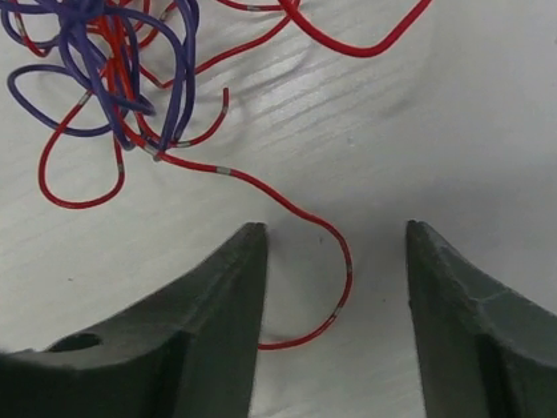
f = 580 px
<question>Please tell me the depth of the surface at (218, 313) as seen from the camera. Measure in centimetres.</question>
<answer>~9.0 cm.</answer>
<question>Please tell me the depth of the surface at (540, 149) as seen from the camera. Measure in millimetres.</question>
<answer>~144 mm.</answer>
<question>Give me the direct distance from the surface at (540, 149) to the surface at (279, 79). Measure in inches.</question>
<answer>~2.8 in.</answer>
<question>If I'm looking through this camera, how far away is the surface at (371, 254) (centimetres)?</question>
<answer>~15.4 cm.</answer>
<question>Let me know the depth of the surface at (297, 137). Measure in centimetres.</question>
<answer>~15.4 cm.</answer>
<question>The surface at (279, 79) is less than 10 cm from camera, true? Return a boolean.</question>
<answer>False</answer>
